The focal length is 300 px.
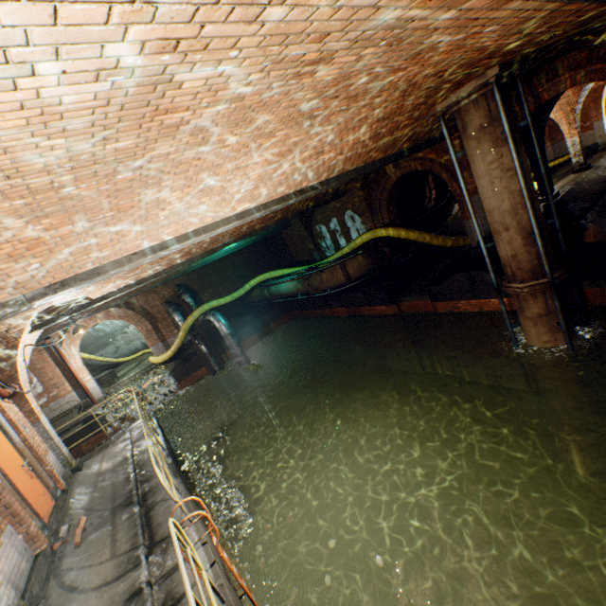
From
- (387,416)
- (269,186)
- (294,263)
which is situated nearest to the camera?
(269,186)

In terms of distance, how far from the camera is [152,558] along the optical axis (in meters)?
4.89

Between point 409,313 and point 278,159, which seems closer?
point 278,159

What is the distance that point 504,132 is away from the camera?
5.81 m

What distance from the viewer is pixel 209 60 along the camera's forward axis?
1576 mm

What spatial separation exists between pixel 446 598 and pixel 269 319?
48.7 feet

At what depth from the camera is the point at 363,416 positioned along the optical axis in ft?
46.8

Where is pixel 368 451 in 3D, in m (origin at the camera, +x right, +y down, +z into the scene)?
(2.68, 6.03, 12.32)

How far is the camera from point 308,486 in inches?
465

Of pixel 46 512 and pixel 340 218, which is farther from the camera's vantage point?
pixel 340 218

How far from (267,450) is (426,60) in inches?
631

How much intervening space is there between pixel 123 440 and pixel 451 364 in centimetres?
1234

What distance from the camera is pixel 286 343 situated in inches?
794

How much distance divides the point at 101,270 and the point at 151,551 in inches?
184

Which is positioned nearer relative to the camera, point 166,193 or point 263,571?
point 166,193

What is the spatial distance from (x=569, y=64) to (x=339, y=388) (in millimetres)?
15083

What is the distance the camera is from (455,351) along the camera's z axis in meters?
11.7

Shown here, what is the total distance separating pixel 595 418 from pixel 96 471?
1297 cm

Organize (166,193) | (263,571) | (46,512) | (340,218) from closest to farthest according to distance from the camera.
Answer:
(166,193)
(46,512)
(263,571)
(340,218)

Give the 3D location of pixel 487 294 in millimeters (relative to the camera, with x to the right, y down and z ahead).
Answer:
(5812, -284, 9562)

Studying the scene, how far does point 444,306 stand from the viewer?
11.1 meters

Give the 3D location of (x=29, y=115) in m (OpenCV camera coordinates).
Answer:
(-1.35, -0.92, 1.50)

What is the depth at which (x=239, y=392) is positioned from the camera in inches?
675
